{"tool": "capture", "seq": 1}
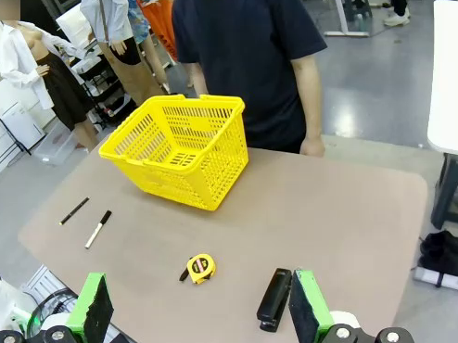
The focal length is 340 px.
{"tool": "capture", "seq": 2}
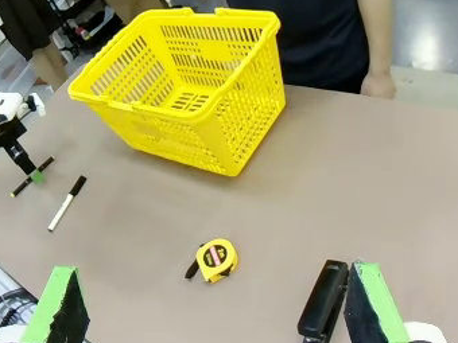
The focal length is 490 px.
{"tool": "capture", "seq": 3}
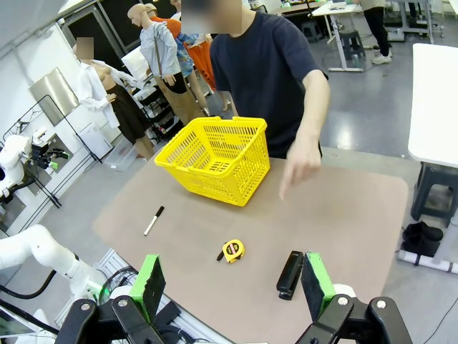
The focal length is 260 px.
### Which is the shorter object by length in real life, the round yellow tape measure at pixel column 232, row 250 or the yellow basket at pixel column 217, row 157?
the round yellow tape measure

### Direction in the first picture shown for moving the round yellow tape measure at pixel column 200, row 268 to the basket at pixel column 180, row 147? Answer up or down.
up

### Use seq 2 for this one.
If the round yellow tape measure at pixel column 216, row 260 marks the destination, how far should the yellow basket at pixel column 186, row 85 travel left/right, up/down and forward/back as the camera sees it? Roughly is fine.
6 centimetres to the right; 29 centimetres down; 36 centimetres back

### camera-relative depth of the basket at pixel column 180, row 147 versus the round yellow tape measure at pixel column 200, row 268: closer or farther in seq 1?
farther

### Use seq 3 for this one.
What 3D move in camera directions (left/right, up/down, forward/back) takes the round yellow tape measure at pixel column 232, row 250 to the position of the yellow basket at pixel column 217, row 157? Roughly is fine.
6 centimetres to the left; 29 centimetres up; 36 centimetres forward

